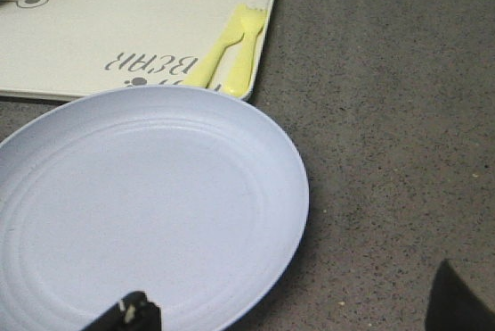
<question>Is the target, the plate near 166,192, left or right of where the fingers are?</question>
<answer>left</answer>
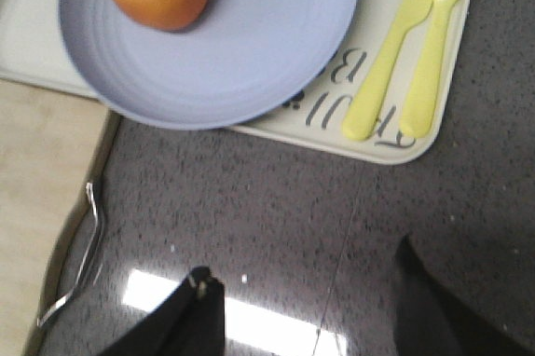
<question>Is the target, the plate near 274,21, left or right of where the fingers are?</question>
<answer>left</answer>
